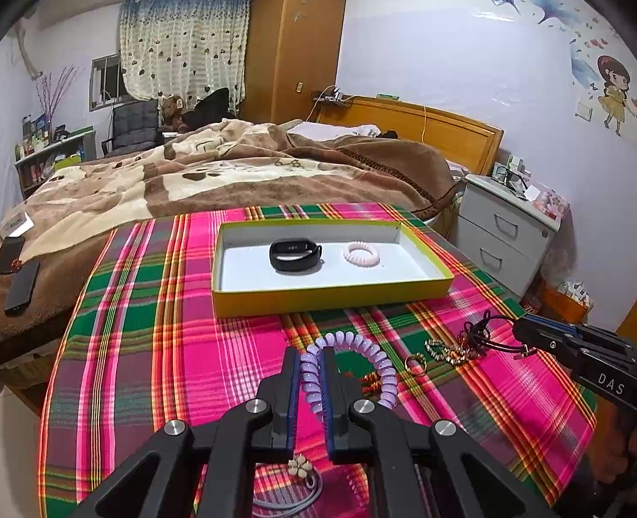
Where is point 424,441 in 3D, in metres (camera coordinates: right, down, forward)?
(0.032, 0.052, 0.059)

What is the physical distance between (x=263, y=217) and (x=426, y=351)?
33.0 centimetres

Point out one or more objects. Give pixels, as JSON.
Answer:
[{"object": "lilac coil bracelet", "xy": [381, 363]}]

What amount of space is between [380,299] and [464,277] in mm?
182

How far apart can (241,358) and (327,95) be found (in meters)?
2.133

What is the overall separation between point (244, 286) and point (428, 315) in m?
0.215

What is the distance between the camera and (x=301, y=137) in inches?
56.51

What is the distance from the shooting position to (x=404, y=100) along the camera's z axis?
144.4cm

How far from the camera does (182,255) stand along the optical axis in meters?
0.323

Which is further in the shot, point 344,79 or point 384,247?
point 344,79

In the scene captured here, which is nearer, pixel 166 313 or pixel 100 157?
pixel 166 313

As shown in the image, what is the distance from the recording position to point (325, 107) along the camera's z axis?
1951 millimetres

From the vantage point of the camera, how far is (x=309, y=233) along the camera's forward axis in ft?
1.266

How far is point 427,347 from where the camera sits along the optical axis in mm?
240

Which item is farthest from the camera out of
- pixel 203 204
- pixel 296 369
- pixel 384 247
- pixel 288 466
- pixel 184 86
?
pixel 184 86

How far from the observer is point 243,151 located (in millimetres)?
1057

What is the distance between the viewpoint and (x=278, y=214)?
45.7 centimetres

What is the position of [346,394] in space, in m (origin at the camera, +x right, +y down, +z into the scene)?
(0.010, 0.046, 0.082)
